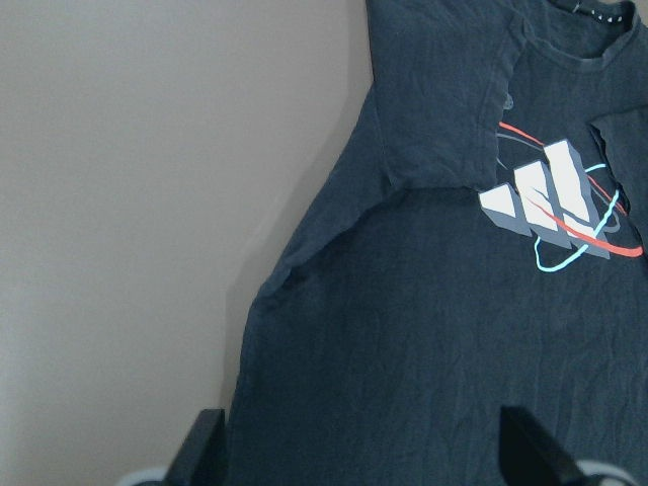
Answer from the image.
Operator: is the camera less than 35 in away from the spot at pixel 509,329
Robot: yes
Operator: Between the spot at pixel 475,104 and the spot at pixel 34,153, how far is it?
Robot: 13.5 in
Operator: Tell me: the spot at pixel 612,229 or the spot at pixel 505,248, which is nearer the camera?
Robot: the spot at pixel 505,248
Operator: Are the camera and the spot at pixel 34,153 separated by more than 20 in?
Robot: no
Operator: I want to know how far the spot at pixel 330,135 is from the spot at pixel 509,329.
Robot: 8.5 in
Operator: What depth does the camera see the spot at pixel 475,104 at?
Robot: 16.3 in
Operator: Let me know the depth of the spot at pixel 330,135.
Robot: 14.8 in
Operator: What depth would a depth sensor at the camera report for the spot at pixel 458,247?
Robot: 15.1 in
